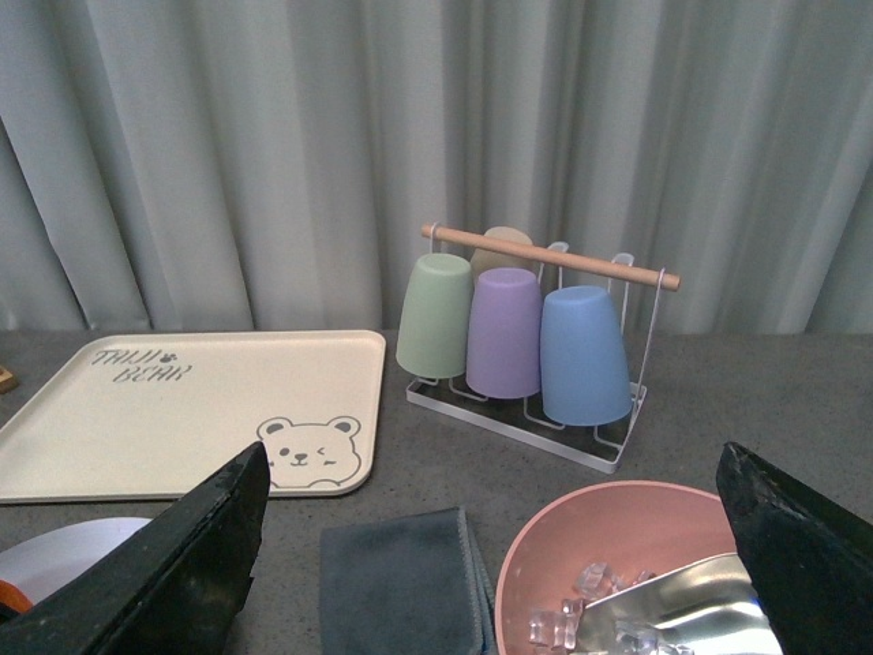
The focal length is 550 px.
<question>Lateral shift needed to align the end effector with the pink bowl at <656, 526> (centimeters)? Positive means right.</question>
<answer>14.0</answer>
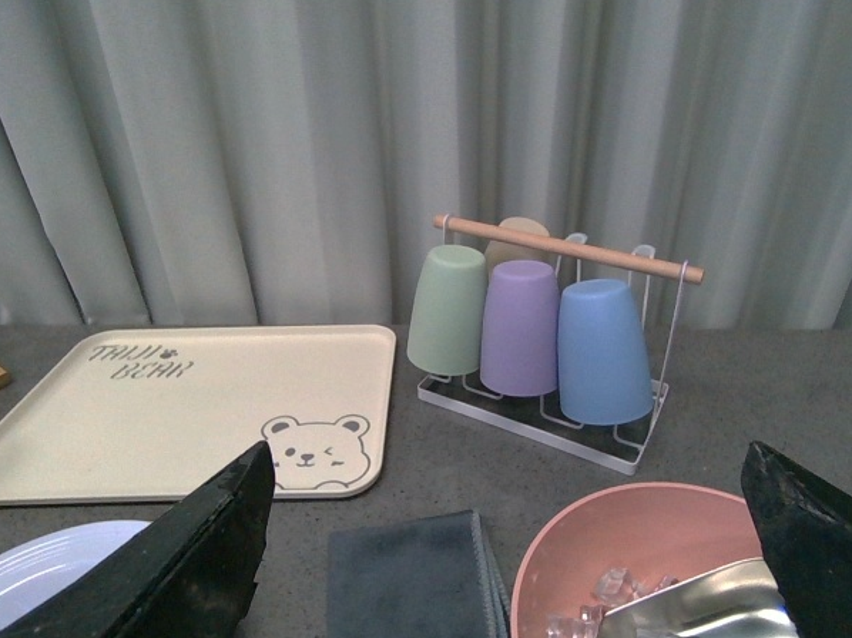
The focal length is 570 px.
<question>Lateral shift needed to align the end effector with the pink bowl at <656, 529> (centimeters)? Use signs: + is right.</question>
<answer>12.6</answer>
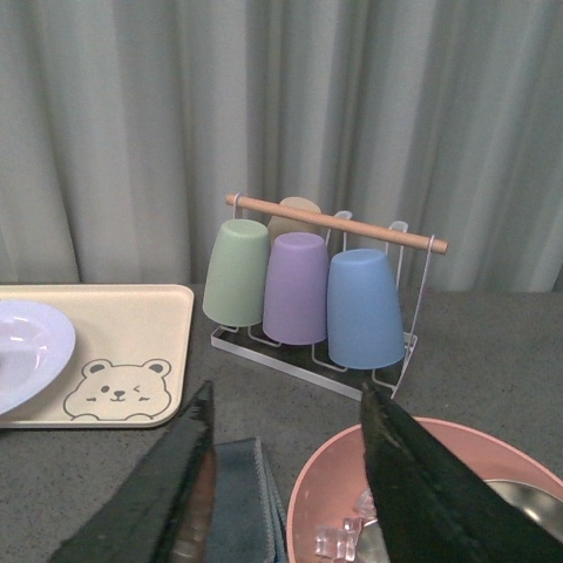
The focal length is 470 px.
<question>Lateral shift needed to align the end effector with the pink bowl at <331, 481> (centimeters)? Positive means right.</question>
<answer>6.0</answer>
